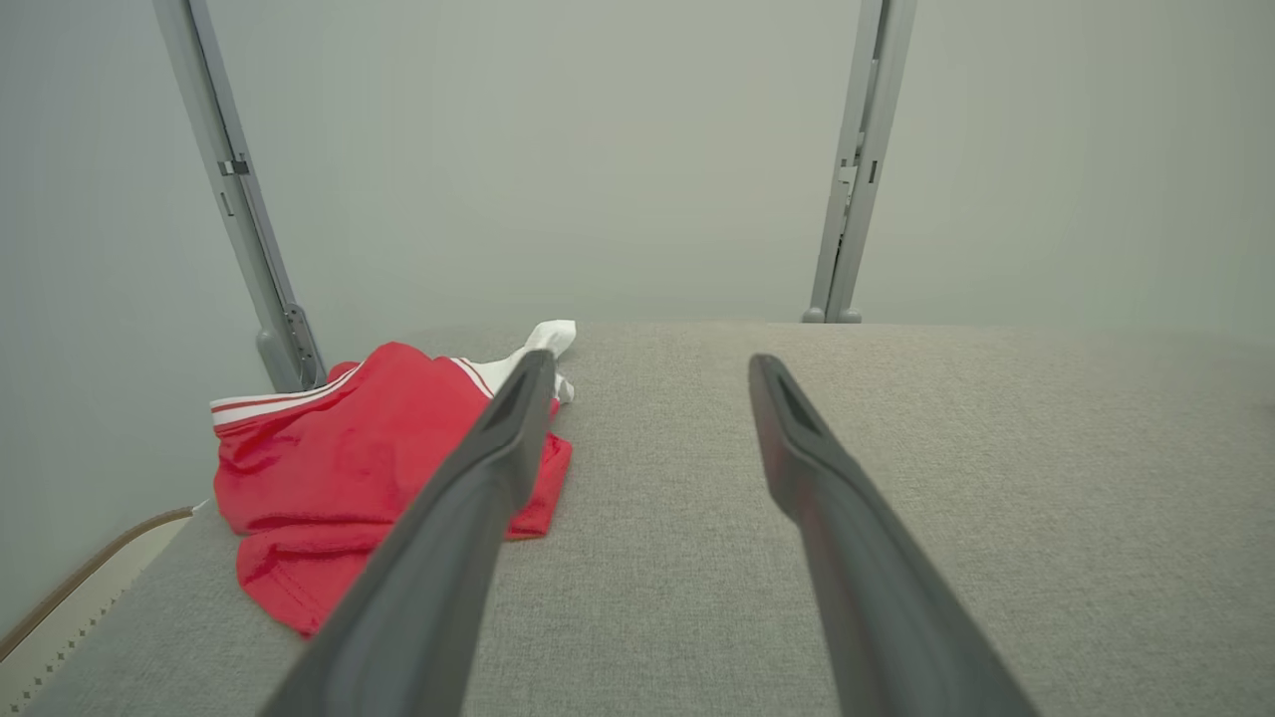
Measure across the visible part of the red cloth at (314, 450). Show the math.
Real size ~ 18.2 cm
Opposite edges: (238, 552), (396, 344)
Size in the image = sqrt((396 - 238)**2 + (552 - 344)**2) = 261 px
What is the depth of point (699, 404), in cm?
38.4
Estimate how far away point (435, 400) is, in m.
0.340
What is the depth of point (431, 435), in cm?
30.0
